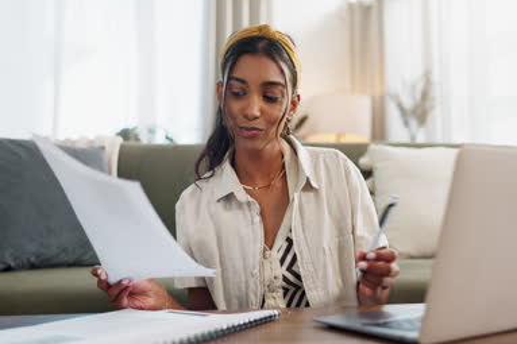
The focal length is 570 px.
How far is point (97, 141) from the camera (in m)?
2.131
